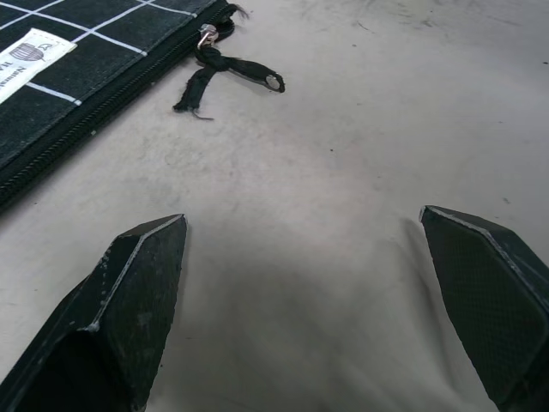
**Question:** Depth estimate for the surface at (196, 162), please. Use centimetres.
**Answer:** The depth is 12.6 centimetres.

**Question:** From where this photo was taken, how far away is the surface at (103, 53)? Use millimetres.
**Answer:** Maybe 141 millimetres.

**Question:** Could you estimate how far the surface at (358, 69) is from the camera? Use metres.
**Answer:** Estimated at 0.163 metres.

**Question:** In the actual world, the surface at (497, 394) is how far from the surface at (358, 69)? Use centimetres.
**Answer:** About 14.3 centimetres.

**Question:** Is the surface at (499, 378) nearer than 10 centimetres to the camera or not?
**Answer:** Yes

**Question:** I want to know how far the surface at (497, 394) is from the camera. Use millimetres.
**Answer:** Approximately 66 millimetres.

